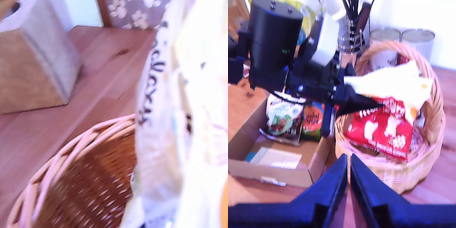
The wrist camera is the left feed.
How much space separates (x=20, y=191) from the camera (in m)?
0.41

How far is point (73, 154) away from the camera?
25.5 cm

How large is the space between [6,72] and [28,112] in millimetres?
68

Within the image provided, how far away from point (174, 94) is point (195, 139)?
0.044ft

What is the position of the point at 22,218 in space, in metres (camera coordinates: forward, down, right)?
(0.226, 0.064, -0.055)

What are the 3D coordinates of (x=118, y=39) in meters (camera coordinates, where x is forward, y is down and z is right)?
(0.600, -0.122, 0.008)

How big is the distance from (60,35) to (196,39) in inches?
16.95

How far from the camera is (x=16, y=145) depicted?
482 mm

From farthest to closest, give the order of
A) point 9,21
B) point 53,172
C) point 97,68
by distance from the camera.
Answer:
point 97,68
point 9,21
point 53,172

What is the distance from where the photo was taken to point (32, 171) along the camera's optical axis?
1.426 ft

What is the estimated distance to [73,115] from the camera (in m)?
0.49

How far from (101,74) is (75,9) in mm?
204

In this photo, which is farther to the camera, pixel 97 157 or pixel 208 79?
pixel 97 157

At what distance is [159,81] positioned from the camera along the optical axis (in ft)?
0.31

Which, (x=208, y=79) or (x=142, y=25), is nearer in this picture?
(x=208, y=79)

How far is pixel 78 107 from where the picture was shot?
497 mm

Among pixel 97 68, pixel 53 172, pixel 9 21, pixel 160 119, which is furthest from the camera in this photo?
pixel 97 68

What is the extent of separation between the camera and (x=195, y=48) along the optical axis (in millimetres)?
101

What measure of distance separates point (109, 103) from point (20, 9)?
6.13 inches

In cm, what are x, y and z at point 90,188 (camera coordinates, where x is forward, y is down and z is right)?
(27.3, 5.6, -1.8)

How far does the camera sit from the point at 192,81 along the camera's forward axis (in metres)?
0.10

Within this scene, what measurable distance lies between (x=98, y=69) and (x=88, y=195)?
0.31 meters

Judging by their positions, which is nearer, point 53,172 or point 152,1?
point 53,172
